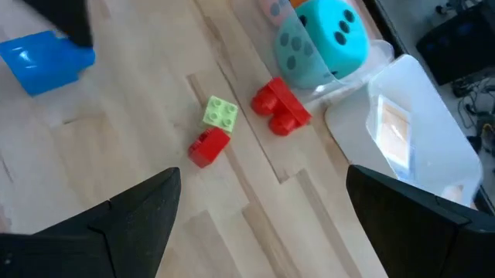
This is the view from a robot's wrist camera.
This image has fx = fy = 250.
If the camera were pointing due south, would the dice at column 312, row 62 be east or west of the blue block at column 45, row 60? West
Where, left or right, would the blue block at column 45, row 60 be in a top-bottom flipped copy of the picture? Left
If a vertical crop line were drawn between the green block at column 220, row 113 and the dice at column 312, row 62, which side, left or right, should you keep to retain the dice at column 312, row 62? Right
